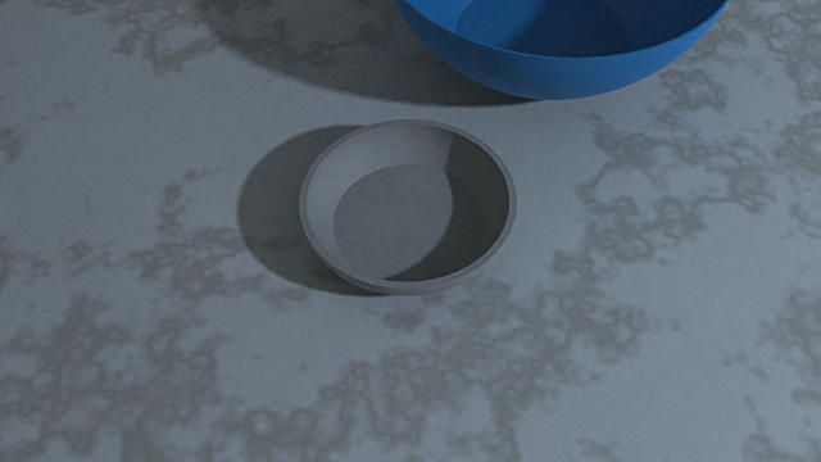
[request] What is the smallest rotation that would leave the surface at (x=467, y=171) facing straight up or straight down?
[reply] 46°
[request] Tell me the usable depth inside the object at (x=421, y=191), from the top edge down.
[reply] 1.6 cm
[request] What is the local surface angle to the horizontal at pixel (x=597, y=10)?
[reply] 0°
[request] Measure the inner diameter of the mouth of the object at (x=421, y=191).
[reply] 8.0 cm
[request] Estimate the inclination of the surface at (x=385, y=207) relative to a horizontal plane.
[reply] 0°
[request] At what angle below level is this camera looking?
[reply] 53°
